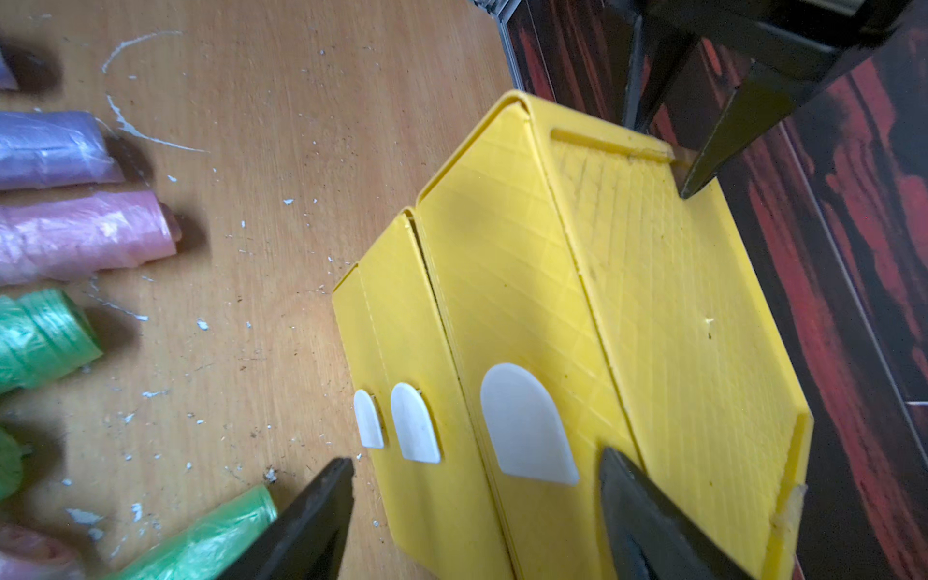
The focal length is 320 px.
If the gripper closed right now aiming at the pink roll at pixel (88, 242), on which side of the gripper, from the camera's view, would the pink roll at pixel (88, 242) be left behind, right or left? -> Left.
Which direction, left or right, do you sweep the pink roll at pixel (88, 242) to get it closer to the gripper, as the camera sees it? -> Right.
